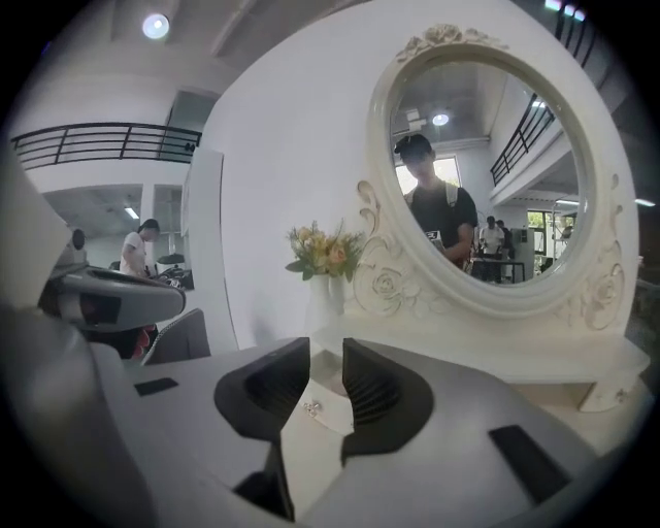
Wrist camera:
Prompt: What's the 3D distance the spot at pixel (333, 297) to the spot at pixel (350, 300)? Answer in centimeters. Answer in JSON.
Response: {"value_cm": 7.0}

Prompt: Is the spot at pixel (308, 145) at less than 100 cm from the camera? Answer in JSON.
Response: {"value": true}

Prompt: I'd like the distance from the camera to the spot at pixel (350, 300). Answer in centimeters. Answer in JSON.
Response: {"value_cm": 40.3}

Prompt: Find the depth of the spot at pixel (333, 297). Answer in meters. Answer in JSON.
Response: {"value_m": 0.458}

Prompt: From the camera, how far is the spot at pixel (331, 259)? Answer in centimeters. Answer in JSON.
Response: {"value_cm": 34.1}

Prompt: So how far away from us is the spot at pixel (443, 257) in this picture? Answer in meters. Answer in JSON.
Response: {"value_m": 0.247}

